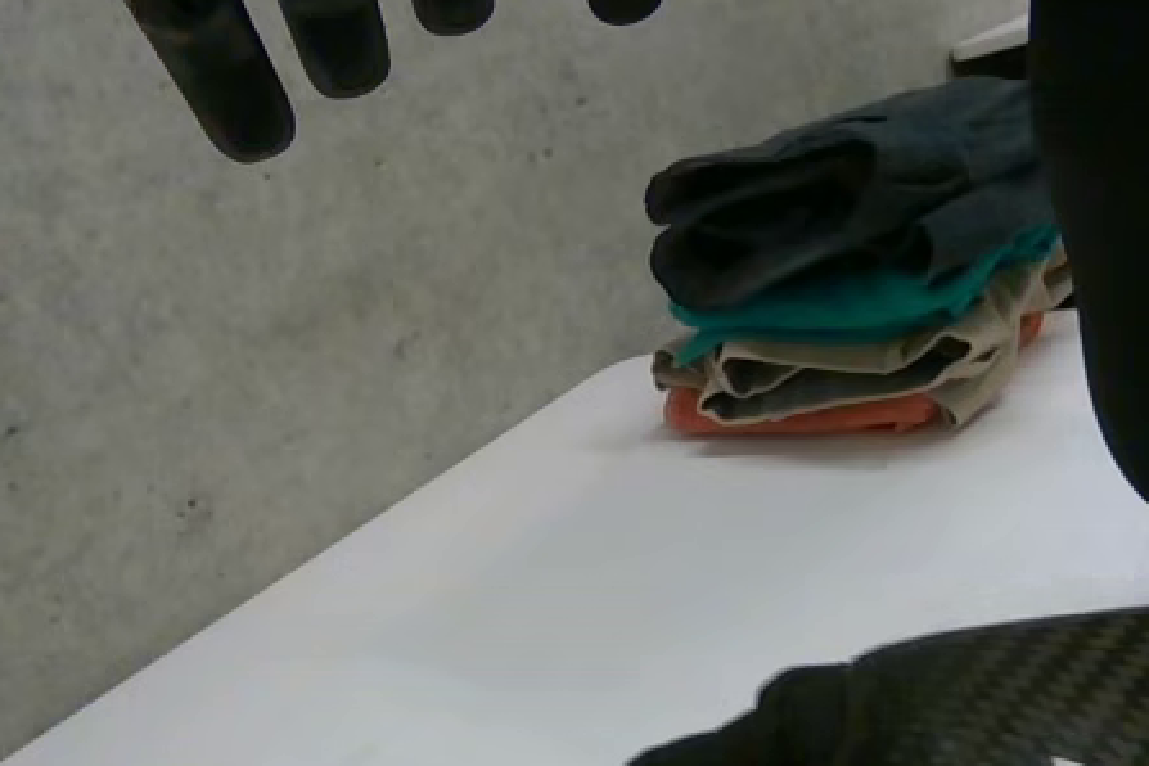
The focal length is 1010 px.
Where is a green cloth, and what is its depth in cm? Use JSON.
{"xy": [877, 304], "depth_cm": 55.8}
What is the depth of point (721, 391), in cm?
63.4
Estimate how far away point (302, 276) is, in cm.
73.6
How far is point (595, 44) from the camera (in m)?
0.995
